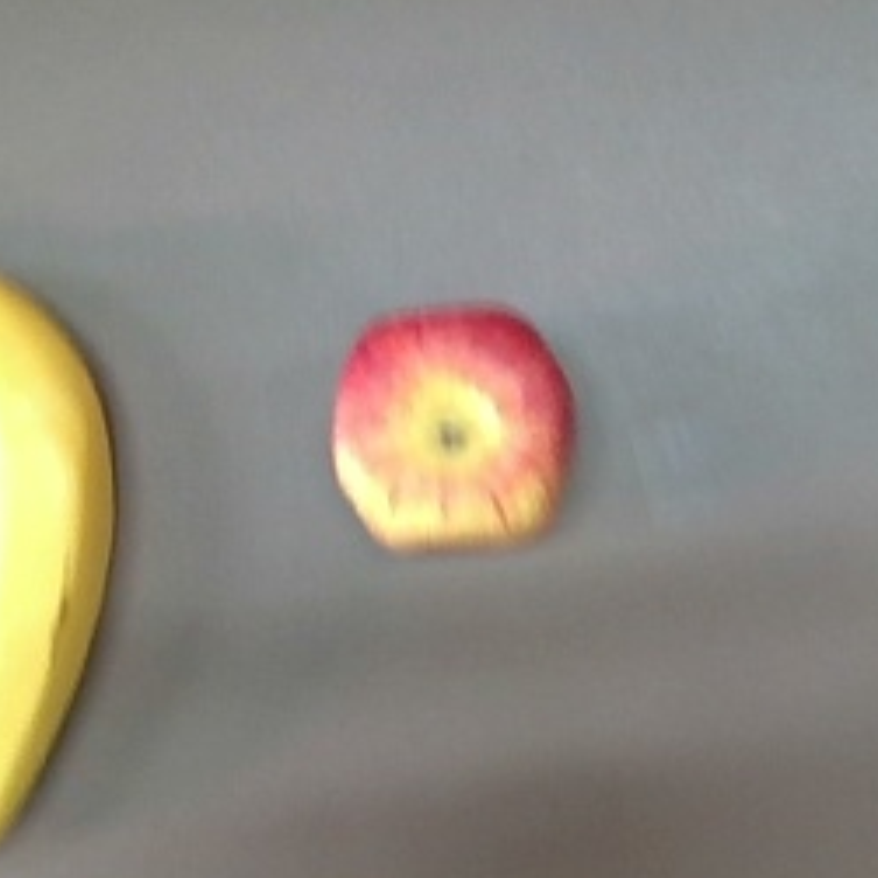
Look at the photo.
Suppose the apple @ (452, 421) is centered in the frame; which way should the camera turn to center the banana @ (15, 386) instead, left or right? Left
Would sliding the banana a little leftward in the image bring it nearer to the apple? No
